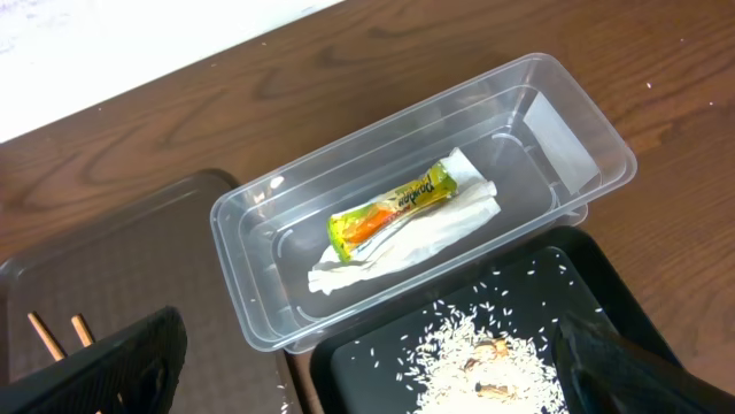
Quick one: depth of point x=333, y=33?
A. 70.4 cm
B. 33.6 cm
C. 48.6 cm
C
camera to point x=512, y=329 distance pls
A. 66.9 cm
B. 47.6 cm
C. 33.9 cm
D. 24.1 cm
C
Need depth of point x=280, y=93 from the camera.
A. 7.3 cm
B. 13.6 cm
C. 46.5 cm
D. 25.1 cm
C
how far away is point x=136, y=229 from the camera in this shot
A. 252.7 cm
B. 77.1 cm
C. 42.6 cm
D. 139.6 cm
C
